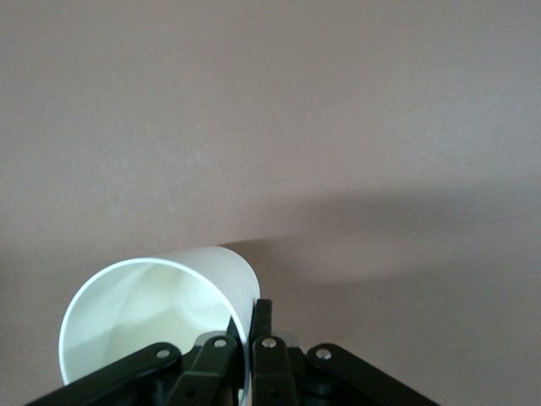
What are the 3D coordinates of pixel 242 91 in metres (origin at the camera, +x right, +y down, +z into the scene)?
(-0.021, -0.076, 0.217)

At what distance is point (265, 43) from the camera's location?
0.22 m

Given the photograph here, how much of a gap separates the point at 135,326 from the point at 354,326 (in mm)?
139

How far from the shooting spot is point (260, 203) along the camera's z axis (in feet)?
0.72

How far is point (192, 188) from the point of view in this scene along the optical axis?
0.722 ft

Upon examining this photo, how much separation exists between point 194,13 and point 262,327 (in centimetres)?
20.1

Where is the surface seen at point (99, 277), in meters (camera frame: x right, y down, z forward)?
(-0.072, 0.029, 0.134)

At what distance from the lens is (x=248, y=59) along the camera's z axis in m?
0.22

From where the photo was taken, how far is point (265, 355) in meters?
0.11

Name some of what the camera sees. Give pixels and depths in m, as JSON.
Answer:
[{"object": "white cup", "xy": [161, 309], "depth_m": 0.195}]

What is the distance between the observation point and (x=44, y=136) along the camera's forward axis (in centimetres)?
21.9

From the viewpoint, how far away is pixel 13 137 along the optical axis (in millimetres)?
219

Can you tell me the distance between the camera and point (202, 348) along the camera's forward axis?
0.385 feet

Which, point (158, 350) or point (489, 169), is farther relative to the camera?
point (489, 169)

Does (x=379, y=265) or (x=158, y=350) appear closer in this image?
(x=158, y=350)

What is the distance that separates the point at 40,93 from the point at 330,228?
0.21 metres

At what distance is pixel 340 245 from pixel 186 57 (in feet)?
0.53
